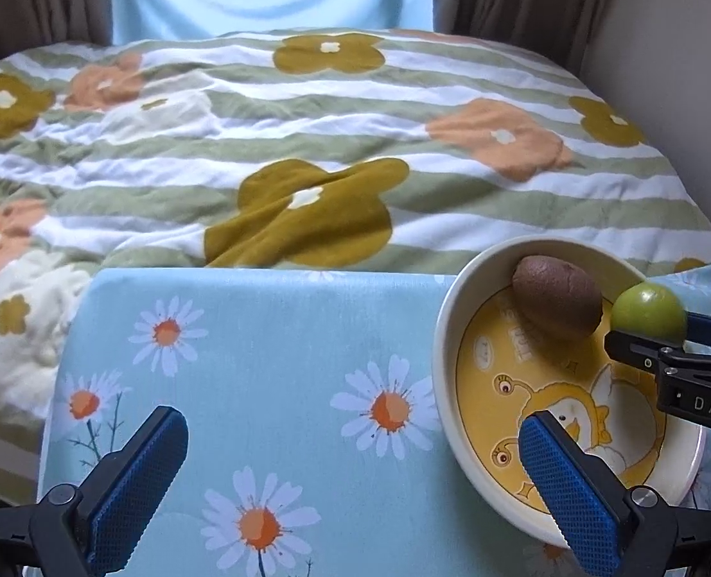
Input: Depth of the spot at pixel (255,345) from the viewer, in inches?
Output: From where the picture was taken, the spot at pixel (255,345) is about 9.0 in away.
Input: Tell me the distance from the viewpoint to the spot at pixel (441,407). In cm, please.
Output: The distance from the camera to the spot at pixel (441,407) is 17.6 cm.
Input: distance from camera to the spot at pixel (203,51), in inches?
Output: Relative to the camera, the spot at pixel (203,51) sits at a depth of 31.1 in.
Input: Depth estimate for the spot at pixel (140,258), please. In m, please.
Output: The range from the camera to the spot at pixel (140,258) is 0.487 m.
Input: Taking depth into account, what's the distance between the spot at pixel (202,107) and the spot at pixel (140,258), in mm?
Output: Taking depth into account, the spot at pixel (202,107) and the spot at pixel (140,258) are 370 mm apart.
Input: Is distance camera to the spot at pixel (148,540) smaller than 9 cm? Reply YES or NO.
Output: NO.
